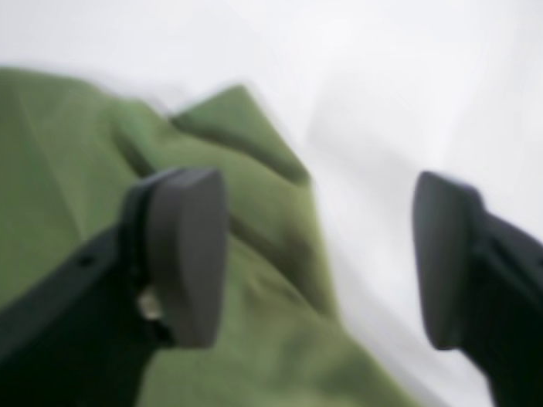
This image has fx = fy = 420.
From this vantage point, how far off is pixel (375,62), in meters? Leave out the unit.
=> 0.196
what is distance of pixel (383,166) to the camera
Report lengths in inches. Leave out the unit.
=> 7.4
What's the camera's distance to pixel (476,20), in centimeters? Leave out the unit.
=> 18.4
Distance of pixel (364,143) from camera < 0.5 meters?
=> yes
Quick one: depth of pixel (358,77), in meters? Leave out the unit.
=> 0.198
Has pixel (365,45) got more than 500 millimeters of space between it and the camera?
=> no
